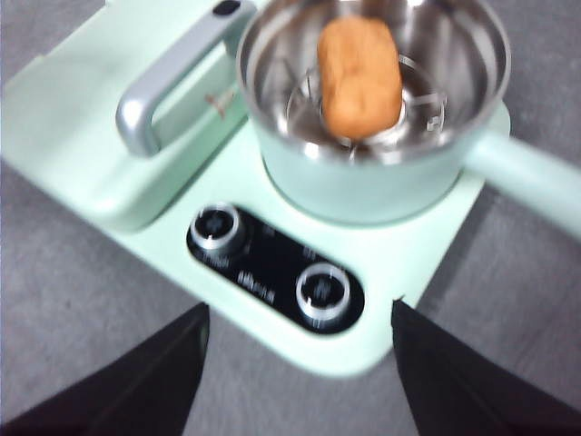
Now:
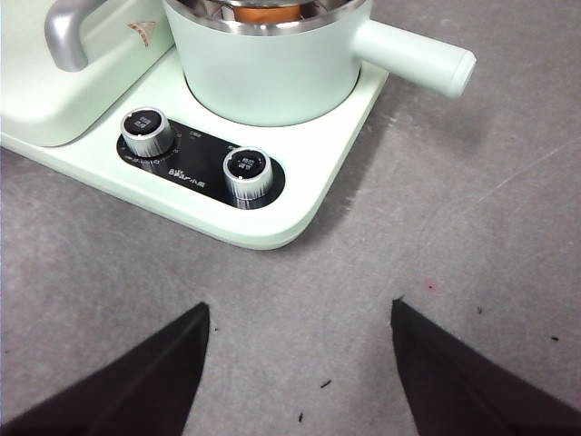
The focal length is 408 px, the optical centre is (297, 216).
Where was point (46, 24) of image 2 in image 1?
[118, 110]
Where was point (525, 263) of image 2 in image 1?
out of view
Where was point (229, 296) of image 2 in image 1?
[291, 409]
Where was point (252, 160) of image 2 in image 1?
[329, 287]
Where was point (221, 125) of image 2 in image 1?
[298, 222]
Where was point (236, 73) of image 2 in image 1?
[320, 183]
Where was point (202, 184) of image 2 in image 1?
[272, 295]
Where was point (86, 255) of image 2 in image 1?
hidden
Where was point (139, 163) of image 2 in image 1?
[208, 261]
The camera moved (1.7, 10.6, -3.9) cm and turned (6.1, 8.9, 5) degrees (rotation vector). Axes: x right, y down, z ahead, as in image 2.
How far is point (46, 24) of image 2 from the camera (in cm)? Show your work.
Same point in image 1: (118, 110)
Lens distortion: small
With the camera's turn undone = (118, 110) rotated by (-6.1, -8.9, -5) degrees = (33, 168)
Disparity in y = 168 - 24 = 144 px
Pixels from centre = 168 - 216 = -48 px
Depth = (focal length * move down - pixels from centre * move ahead) / disparity = (408 * 10.6 - (-48) * (-3.9)) / 144 = (4324.8 - 187.2) / 144 = 4137.6 / 144 = 28.7 cm
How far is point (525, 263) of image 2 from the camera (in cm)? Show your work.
Same point in image 1: out of view, so can't triangulate
Depth: about 32.2 cm
